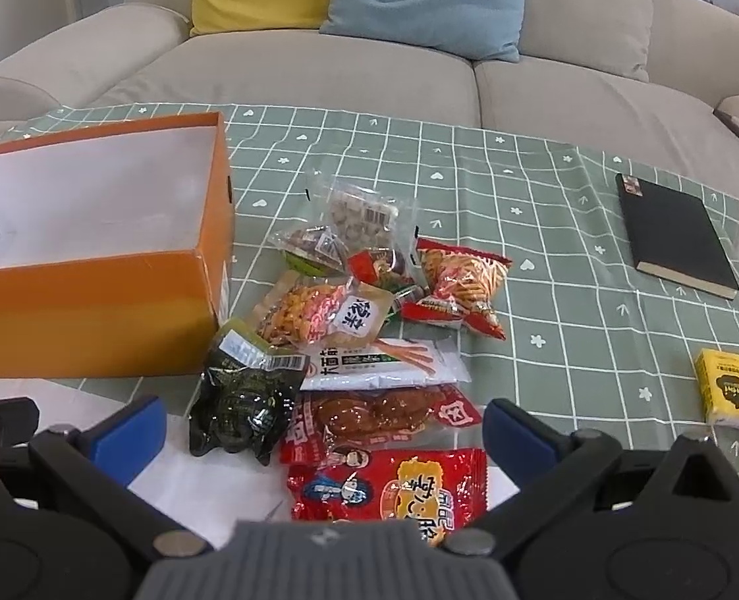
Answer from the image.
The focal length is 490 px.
The segment joining the green-checked worktop near (564, 249) and point (460, 301) has a length of 0.192 m.
Comparing how far the empty orange box near (58, 314) and point (460, 301) are from the camera, the farther is point (460, 301).
Measured from the camera, the green-checked worktop near (564, 249) is 0.499 m away.
The estimated distance from point (414, 28) to the empty orange box near (58, 314) is 0.936 m.
